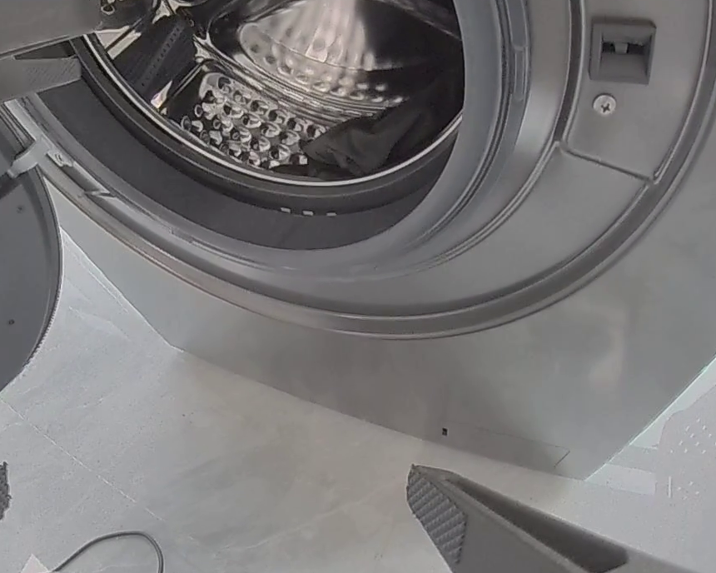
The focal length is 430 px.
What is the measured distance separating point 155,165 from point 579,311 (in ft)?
1.057

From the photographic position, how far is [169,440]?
1.851 ft

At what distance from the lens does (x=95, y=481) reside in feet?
1.747

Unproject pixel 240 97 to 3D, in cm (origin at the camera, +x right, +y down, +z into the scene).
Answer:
(-13.9, -24.4, 51.1)

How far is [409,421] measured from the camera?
1.582 feet

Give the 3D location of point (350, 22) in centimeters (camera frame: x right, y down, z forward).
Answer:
(0.9, -28.7, 43.8)

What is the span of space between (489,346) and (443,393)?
0.105 metres

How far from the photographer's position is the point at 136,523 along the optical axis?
1.620ft

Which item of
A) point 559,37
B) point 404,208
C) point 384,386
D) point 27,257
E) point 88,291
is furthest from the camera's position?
point 88,291

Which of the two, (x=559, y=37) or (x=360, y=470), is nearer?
(x=559, y=37)

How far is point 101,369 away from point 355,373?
489 millimetres

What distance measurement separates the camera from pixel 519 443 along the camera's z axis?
432 mm

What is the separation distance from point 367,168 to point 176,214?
0.503 ft

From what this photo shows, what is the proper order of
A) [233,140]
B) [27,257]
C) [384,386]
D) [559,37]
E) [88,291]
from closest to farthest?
[559,37], [27,257], [384,386], [233,140], [88,291]

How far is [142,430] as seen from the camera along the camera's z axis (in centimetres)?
57.6

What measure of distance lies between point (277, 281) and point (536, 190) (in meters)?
0.221

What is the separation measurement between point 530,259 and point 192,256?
269 millimetres

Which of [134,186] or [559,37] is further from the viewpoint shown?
[134,186]

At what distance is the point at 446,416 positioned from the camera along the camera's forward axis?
0.434 meters

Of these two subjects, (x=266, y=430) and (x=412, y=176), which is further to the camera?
(x=266, y=430)

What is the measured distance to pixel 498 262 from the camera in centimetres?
23.9

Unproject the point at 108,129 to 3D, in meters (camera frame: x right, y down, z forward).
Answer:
(-0.194, -0.129, 0.294)

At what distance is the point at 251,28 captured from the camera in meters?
0.476
